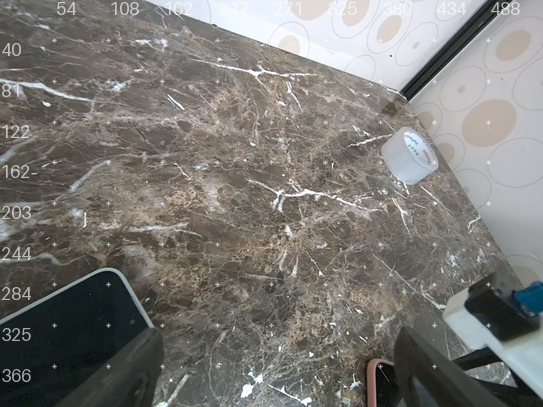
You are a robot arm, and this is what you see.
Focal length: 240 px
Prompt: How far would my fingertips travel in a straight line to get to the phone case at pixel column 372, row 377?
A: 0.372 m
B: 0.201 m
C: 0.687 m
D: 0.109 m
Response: B

